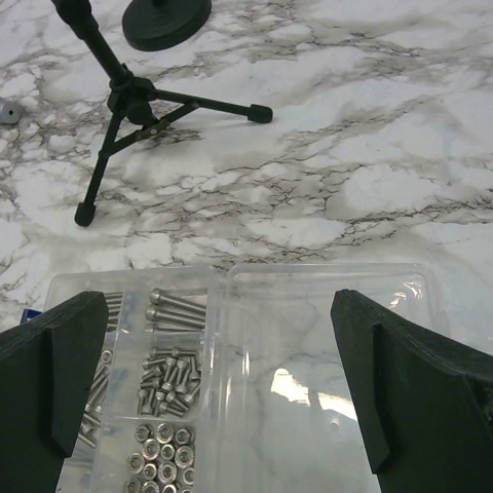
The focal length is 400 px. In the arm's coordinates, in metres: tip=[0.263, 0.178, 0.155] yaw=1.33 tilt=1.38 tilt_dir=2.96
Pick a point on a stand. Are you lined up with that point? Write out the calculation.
Stand: pixel (133, 92)
Spot straight below the gripper: (286, 375)
Gap right in the picture: about -0.099 m
Gap up in the picture: about 0.221 m
Picture right, in the arm's axes = (cos(yaw), sin(yaw)) = (cos(1.33), sin(1.33)) = (0.238, 0.971)
Picture up, in the arm's axes = (-sin(yaw), cos(yaw)) = (-0.971, 0.238)
Move = gap right * picture right + gap up * picture up = -0.099 * (0.238, 0.971) + 0.221 * (-0.971, 0.238) = (-0.238, -0.044) m
Goal = tip + move = (0.263, 0.178) + (-0.238, -0.044) = (0.025, 0.134) m
Length of the move = sqrt((-0.238)^2 + (-0.044)^2) = 0.242 m
Lined up (within 0.02 m)? 0.242 >= 0.02, so no
